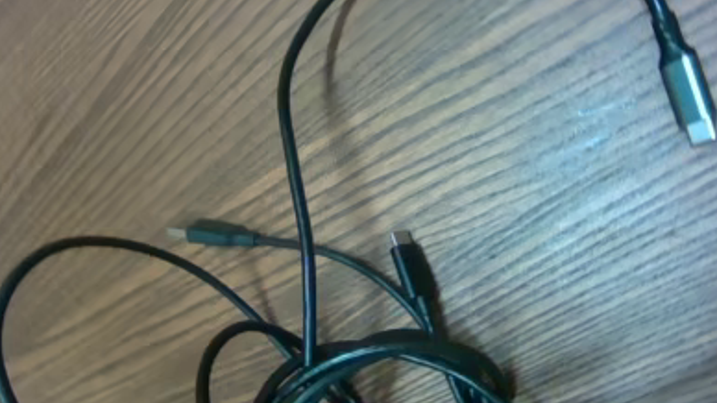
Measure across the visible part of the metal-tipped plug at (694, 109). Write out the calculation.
Physical size ≈ 3.2 cm
Endpoints: (675, 51), (706, 143)
Size in pixels = √((706 - 675)² + (143 - 51)²) = 97 px
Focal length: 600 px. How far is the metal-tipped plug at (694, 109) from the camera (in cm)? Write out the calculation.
Distance from the camera = focal length · physical size / size in pixels = 600 · 3.2 / 97 = 19.8 cm
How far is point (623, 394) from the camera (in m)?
0.206
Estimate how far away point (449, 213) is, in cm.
23.8
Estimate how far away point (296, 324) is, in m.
0.274
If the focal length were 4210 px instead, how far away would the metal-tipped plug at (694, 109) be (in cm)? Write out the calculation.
Distance from the camera = focal length · physical size / size in pixels = 4210 · 3.2 / 97 = 138.9 cm
